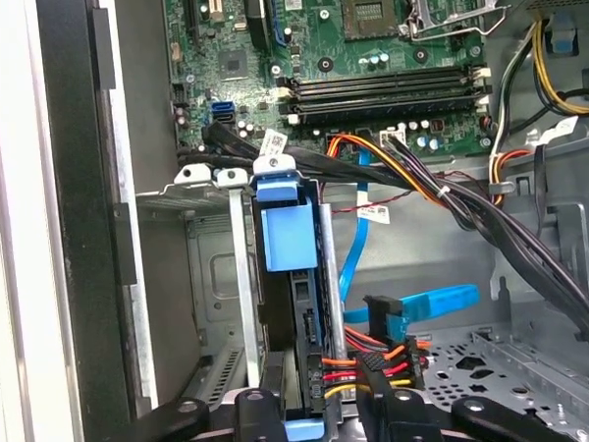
Question: The black plug @ column 382, row 314: more than 30 centimetres from the lens or not?
Answer: no

Question: depth of point column 571, row 145
(in centimeters) A rough figure will do. Reply in plain English.
Answer: Maybe 21 centimetres.

Question: How much distance lies between point column 158, row 336 and point column 31, row 207, point to point, in centimeters? A rough figure will do. Reply in plain English.
Answer: Around 19 centimetres, point to point.

